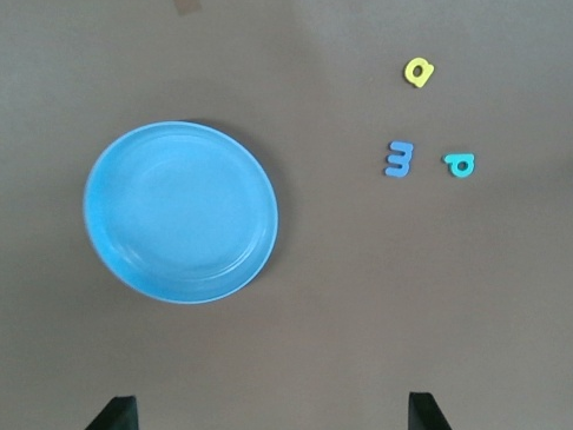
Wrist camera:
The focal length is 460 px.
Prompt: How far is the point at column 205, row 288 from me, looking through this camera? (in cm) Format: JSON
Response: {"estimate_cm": 51.4}

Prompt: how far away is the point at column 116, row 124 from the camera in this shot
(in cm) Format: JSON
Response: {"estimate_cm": 47.2}

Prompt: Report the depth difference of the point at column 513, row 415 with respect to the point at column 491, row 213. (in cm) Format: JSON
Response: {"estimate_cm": 8.5}

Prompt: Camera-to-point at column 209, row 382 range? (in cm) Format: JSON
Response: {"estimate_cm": 56.9}

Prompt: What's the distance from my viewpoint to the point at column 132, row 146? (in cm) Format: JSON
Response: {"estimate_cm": 46.6}

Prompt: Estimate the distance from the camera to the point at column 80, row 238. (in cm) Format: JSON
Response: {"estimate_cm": 51.0}

